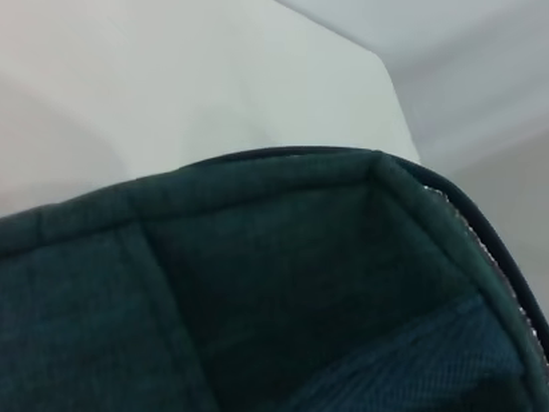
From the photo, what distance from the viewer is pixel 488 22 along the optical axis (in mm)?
865

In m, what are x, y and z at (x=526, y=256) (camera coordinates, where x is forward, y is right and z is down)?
(1.517, 0.474, 0.094)

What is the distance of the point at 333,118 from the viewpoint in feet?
2.336

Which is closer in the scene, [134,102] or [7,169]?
[7,169]

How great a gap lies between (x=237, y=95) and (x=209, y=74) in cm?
3.2

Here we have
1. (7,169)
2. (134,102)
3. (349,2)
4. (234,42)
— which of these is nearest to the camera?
(7,169)

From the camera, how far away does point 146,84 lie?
48.5cm

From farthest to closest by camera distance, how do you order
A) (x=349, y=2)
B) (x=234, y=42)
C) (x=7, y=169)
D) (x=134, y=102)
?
(x=349, y=2)
(x=234, y=42)
(x=134, y=102)
(x=7, y=169)

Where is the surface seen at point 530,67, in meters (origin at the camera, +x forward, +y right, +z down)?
(1.072, 0.336, -0.181)

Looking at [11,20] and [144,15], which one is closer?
[11,20]

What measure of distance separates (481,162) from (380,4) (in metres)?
0.843

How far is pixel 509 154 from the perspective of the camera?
1.506 metres

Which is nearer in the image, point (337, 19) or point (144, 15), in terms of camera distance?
point (144, 15)

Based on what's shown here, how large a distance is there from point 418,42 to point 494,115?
442 millimetres

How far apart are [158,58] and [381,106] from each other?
370 millimetres

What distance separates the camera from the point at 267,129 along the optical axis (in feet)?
1.972

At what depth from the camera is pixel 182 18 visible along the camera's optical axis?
0.545 meters

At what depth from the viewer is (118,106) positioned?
1.494 feet

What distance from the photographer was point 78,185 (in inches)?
15.86

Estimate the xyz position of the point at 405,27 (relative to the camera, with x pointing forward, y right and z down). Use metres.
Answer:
(0.813, 0.129, -0.176)

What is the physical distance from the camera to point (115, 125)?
0.446m

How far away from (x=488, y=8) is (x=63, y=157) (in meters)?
0.562

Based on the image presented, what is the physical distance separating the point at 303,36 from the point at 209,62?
0.174 meters
